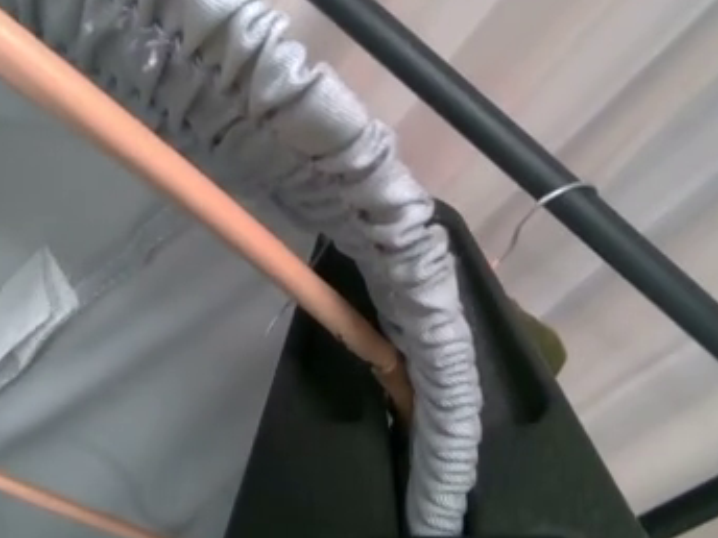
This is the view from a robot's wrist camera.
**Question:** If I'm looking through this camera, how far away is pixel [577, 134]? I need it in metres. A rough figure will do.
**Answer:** Approximately 0.97 meters.

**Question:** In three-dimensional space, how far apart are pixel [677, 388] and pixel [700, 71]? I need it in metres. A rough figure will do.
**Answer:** Approximately 0.52 meters.

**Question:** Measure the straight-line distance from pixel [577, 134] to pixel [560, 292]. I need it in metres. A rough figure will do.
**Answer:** Approximately 0.26 meters.

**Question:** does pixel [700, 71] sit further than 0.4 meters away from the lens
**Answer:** Yes.

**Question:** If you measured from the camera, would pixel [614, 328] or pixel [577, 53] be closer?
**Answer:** Pixel [577, 53].

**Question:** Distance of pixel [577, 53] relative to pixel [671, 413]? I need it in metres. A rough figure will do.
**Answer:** Approximately 0.63 meters.

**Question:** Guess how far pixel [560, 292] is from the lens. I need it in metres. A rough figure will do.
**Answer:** Approximately 1.10 meters.

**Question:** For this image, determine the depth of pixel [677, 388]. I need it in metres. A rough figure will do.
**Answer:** Approximately 1.14 meters.

